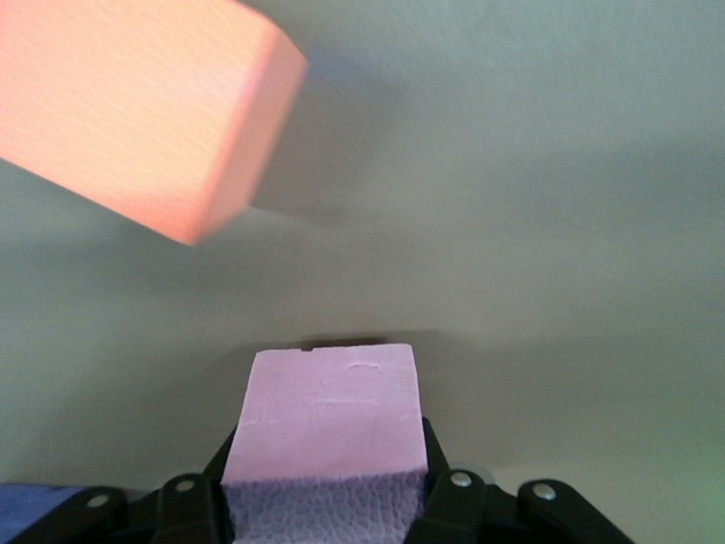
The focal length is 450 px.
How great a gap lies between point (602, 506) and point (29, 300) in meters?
0.280

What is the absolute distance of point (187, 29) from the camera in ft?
0.322

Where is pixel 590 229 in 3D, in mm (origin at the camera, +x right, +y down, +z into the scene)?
(90, -17, 175)

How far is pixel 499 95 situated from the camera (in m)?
0.161

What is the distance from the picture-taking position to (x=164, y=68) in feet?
0.331

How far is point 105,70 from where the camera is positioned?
101mm

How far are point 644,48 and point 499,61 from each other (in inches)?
1.99

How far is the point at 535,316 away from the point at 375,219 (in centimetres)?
7.9

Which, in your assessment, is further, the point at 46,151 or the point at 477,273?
the point at 477,273

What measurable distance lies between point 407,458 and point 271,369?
0.194 feet

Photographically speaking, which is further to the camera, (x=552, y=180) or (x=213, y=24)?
(x=552, y=180)

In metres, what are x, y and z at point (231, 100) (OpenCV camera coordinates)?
(-0.030, -0.040, 0.103)

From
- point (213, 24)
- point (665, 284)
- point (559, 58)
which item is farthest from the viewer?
point (665, 284)

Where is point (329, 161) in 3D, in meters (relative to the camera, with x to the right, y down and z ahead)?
(-0.013, -0.042, 0.170)

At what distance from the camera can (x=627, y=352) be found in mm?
191

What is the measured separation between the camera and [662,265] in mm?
179

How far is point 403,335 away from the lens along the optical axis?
0.191 meters

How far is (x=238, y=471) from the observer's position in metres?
0.115

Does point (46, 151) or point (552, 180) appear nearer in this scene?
point (46, 151)

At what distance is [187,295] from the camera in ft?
0.617

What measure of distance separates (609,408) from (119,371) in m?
0.222

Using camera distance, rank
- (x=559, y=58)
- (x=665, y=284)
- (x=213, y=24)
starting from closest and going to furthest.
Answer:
(x=213, y=24)
(x=559, y=58)
(x=665, y=284)

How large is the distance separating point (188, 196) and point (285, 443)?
0.071m
